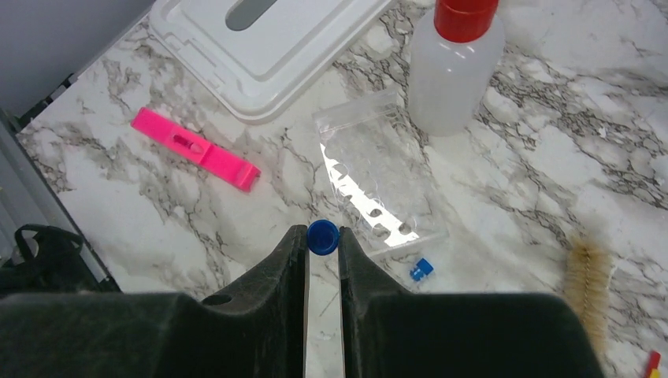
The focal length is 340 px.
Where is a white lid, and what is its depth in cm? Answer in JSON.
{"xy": [256, 64], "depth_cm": 34.2}
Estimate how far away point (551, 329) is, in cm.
3.1
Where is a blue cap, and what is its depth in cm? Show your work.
Location: (323, 231)
Endpoints: (322, 220), (322, 255)
Size in pixels = 255 - 220 = 35 px
Actual size ≈ 1.3 cm
Distance from the camera = focal length · actual size / size in pixels = 340 · 1.3 / 35 = 12.6 cm
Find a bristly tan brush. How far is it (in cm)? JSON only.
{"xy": [588, 263], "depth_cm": 24.0}
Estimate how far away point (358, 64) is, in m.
0.340
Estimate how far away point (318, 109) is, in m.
0.334
